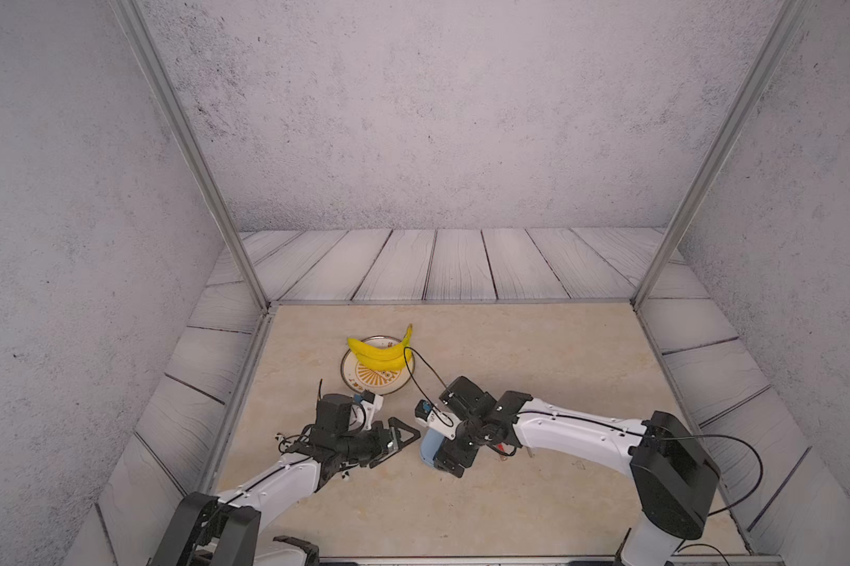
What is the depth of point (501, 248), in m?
1.133
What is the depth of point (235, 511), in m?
0.460
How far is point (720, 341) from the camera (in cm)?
93.3
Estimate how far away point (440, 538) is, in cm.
80.3
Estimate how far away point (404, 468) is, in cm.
89.9
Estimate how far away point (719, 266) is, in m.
0.932
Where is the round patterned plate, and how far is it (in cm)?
(360, 376), 105.5 cm
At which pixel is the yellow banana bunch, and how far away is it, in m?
(391, 358), 1.041 m
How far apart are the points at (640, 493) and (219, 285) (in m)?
1.032
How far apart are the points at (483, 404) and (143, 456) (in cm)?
64.8
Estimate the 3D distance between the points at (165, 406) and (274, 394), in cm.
26.1
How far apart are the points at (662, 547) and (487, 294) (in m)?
0.825
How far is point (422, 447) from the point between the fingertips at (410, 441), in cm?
3.0
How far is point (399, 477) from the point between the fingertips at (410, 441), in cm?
9.7
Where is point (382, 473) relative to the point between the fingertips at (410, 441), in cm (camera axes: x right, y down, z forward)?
-6.4, 8.3, 3.8
